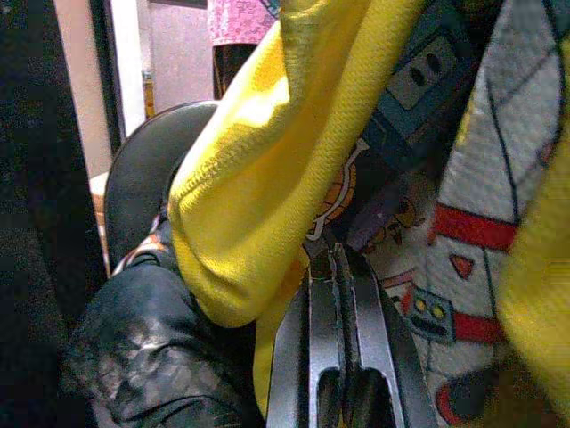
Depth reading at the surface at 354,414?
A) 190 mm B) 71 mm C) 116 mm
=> B) 71 mm
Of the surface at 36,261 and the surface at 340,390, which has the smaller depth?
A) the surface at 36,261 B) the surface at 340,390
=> B) the surface at 340,390
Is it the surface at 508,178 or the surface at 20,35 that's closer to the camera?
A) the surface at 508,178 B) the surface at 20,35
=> A) the surface at 508,178
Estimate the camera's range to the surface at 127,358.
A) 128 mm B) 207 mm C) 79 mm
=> B) 207 mm
